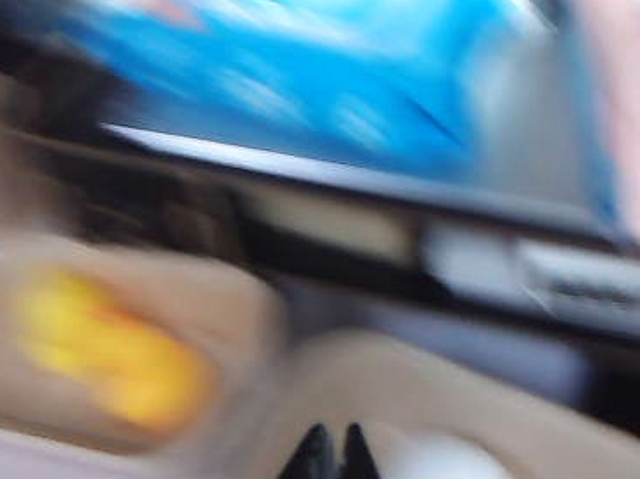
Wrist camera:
gripper opening for the ducks at column 111, row 357 (centimetres):
4.9
distance camera to the ducks at column 111, row 357 (centimetres):
38.7
the whitish blob at column 438, row 478 depth estimate (centimetres):
37.2
